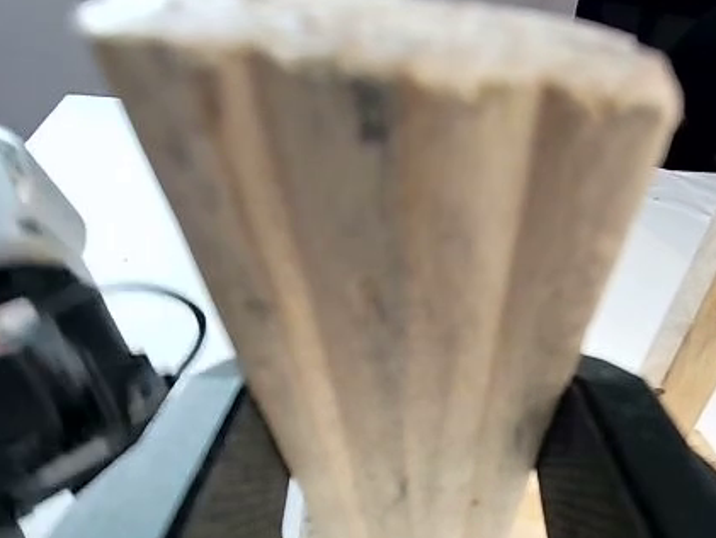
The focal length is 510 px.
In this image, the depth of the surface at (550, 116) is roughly 5 centimeters.
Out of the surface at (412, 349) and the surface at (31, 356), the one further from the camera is the surface at (31, 356).
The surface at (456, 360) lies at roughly 6 centimeters from the camera.
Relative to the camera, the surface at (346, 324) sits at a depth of 6 centimeters.
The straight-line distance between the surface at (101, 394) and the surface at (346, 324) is 15 centimeters.
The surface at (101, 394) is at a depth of 18 centimeters.
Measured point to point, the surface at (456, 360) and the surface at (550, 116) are 3 centimeters apart.
